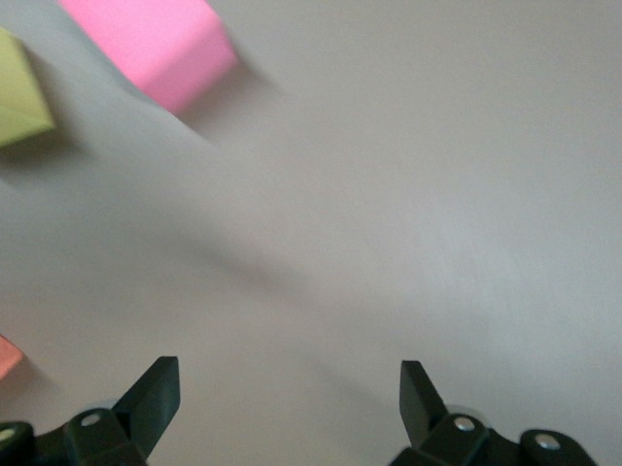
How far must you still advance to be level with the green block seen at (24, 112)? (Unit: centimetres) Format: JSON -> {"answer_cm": 7.9}
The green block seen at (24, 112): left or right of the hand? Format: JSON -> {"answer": "left"}
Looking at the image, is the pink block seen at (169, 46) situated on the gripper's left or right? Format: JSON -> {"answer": "left"}
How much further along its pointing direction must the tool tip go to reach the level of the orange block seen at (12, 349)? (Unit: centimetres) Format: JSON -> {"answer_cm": 10.2}
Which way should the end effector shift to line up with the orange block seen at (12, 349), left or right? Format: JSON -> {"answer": "left"}
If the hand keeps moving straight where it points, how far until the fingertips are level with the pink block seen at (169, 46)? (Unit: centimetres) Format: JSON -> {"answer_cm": 4.8}
